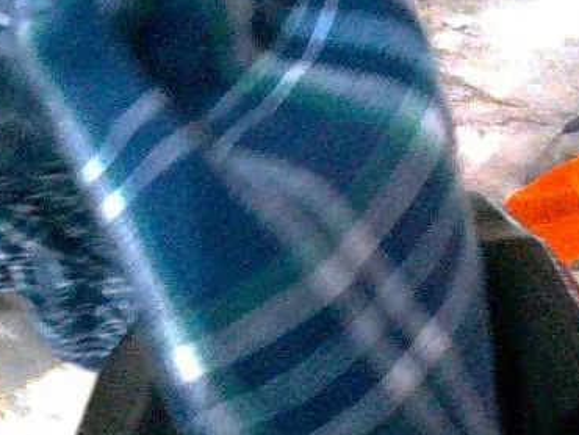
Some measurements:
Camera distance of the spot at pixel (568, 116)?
1062 mm
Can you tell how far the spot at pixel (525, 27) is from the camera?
1081 mm
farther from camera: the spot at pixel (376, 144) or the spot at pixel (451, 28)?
the spot at pixel (451, 28)
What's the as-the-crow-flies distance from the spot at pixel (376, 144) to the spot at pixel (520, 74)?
1083 mm
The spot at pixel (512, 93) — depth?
1036 mm
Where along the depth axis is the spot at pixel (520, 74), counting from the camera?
1050 mm
